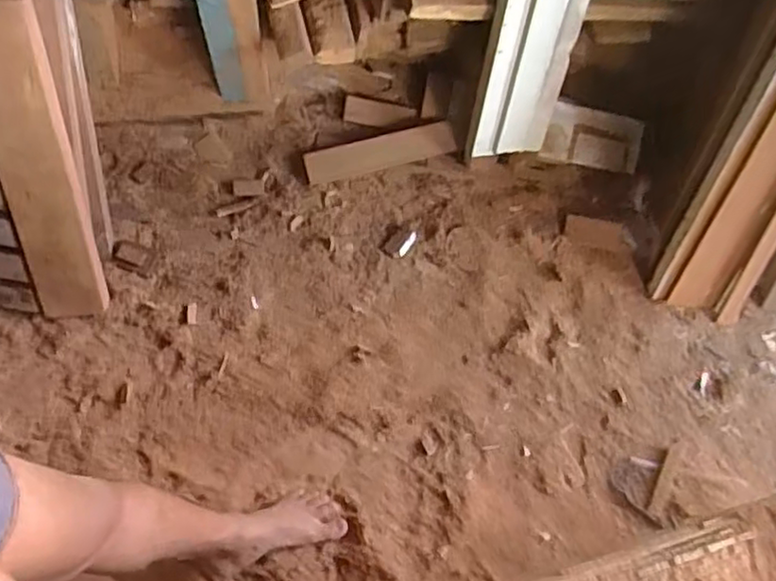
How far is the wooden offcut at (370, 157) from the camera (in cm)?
147.9
